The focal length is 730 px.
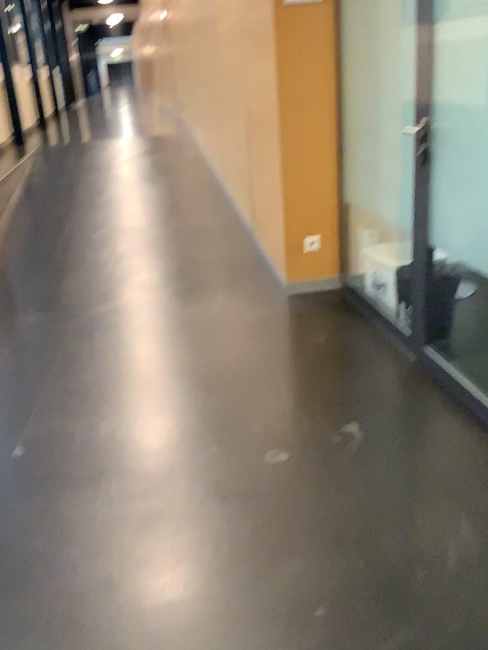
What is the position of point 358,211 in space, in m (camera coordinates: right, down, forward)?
(0.67, -0.66, 4.31)

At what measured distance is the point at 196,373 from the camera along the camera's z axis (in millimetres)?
3438

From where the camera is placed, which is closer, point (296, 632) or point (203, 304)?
point (296, 632)

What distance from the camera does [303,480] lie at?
248 centimetres

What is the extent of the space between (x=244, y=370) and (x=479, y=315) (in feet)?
3.87

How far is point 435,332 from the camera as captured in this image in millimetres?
3531

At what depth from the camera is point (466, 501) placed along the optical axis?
7.54 feet

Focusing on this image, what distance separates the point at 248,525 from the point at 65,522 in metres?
0.59

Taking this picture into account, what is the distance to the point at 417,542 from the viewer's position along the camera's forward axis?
2.12 metres

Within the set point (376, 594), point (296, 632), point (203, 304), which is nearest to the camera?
point (296, 632)

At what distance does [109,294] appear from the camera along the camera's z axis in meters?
4.72

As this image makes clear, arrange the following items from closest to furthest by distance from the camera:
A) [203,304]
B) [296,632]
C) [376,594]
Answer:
1. [296,632]
2. [376,594]
3. [203,304]

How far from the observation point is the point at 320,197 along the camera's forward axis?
4241mm

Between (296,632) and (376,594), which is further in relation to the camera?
(376,594)

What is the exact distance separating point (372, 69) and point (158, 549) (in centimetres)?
290

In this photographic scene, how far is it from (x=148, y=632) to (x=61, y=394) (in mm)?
1669

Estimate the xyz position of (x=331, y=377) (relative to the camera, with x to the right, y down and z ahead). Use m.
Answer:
(0.39, 0.24, 3.31)

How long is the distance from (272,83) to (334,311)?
50.7 inches

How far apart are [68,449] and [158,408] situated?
1.50 ft

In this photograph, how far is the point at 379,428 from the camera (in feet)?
9.23

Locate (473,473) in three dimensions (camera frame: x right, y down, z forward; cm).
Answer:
(76, 50, 245)

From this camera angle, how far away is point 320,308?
14.0 feet
